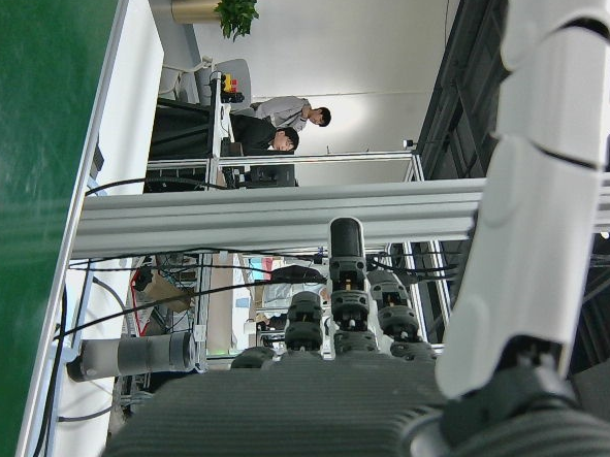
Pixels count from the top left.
<question>Say the depth of the spot at pixel (576,164).</question>
<answer>3.5 inches</answer>
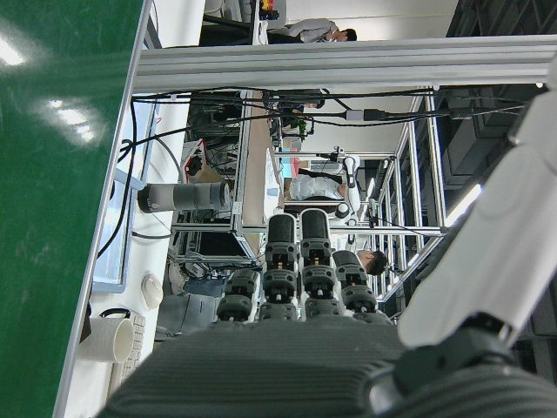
<question>Say the depth of the spot at pixel (223,302).</question>
<answer>7.6 inches</answer>
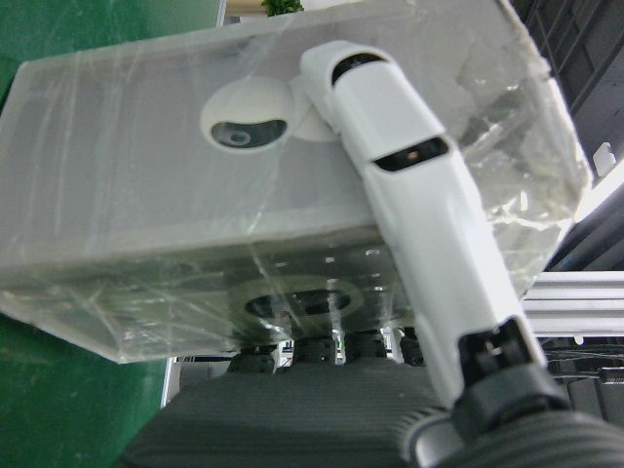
<question>Say the depth of the spot at pixel (94,140).</question>
<answer>5.9 inches</answer>
